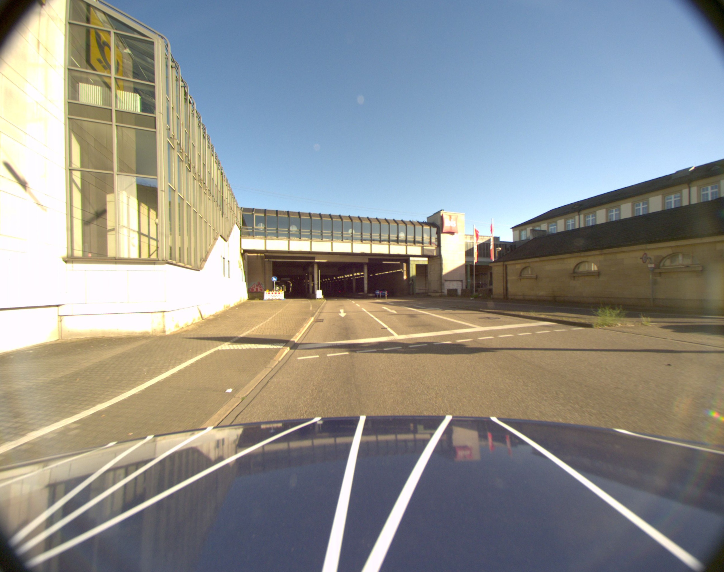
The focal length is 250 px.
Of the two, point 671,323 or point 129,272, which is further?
point 671,323

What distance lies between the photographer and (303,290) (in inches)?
2313

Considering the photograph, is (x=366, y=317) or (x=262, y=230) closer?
(x=366, y=317)

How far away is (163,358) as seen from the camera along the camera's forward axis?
5878mm

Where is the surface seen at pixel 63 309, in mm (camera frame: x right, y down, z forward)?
(-8556, 589, 7251)

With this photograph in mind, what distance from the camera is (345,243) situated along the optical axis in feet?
97.7

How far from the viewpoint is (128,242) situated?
34.6ft

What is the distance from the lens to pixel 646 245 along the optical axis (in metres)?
14.6

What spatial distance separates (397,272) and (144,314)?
3730 cm

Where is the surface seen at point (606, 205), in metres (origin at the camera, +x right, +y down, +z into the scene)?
(36.30, -12.44, 37.97)

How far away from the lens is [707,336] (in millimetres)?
6948

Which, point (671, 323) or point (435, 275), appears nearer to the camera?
point (671, 323)

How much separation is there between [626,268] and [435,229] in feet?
70.6

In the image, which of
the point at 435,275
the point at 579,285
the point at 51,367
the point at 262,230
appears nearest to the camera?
the point at 51,367

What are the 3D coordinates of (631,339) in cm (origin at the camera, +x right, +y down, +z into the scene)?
(710, 134, 672)

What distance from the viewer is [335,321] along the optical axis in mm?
13385

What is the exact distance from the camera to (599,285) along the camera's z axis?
1698 cm

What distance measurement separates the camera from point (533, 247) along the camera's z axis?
22.5m

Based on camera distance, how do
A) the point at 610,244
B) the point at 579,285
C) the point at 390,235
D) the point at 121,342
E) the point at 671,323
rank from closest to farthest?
1. the point at 121,342
2. the point at 671,323
3. the point at 610,244
4. the point at 579,285
5. the point at 390,235

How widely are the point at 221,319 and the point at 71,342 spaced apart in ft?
19.7

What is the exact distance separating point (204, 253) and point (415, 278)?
32875 millimetres

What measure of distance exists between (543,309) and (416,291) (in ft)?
84.0

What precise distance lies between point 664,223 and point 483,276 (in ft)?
124
